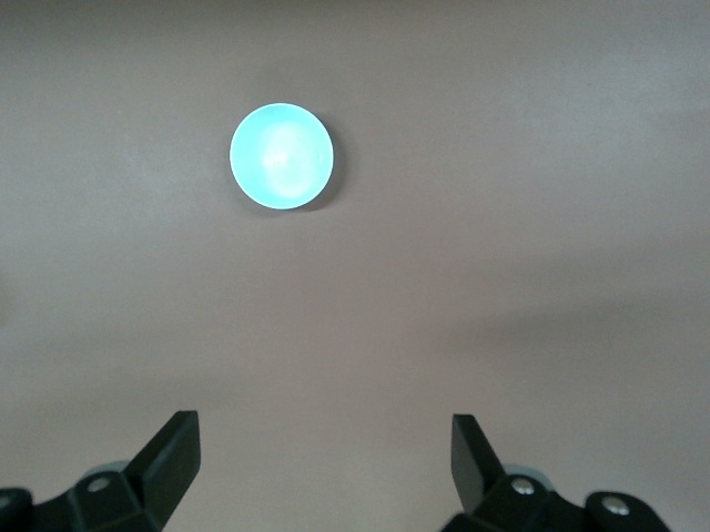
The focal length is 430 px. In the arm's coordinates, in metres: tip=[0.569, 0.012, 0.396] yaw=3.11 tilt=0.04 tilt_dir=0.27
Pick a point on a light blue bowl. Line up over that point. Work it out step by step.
Light blue bowl: pixel (280, 155)
Where the gripper would land: (357, 274)
Offset right in the picture: about -0.095 m
Offset up in the picture: about 0.151 m
Picture right, in the arm's axes = (cos(yaw), sin(yaw)) = (cos(3.11), sin(3.11)) = (-1.000, 0.032)
Picture up, in the arm's axes = (-sin(yaw), cos(yaw)) = (-0.032, -1.000)
Move = offset right * picture right + offset up * picture up = -0.095 * (-1.000, 0.032) + 0.151 * (-0.032, -1.000) = (0.090, -0.154) m
New position = tip + move = (0.569, 0.012) + (0.090, -0.154) = (0.659, -0.142) m
Length of the move = sqrt(0.090^2 + (-0.154)^2) = 0.178 m
Already lined up (within 0.02 m)? 0.178 >= 0.02, so no
